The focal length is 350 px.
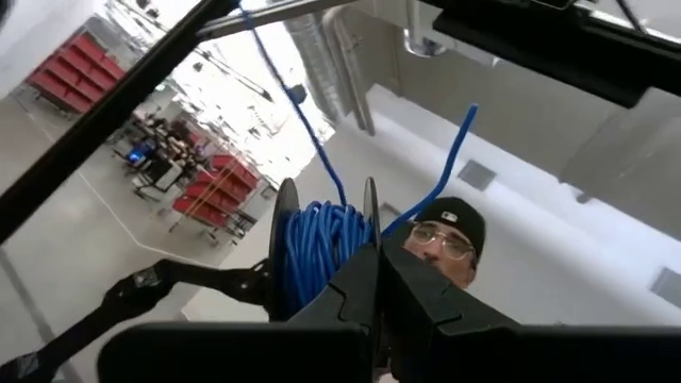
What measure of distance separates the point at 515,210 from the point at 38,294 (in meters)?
3.92

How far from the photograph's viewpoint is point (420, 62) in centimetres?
329.7

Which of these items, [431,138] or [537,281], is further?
[431,138]

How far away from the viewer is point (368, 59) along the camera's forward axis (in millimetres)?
3442

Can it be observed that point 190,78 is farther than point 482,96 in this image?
Yes

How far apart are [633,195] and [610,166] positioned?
1.092 ft

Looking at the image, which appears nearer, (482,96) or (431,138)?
(482,96)

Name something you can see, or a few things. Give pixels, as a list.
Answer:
- cord [458, 138]

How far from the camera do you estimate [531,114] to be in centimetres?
290.0

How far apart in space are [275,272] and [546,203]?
11.993ft

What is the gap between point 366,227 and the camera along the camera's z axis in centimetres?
12.1

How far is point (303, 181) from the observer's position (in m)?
3.81

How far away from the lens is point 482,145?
351.9 cm

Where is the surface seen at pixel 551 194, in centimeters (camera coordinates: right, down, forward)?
(197.4, -0.2, 322.9)

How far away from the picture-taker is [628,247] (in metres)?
2.97

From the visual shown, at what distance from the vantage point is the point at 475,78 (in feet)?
9.87

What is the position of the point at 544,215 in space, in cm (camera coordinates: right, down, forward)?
(187.5, 19.6, 318.2)

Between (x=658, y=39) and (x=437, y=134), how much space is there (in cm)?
343.9
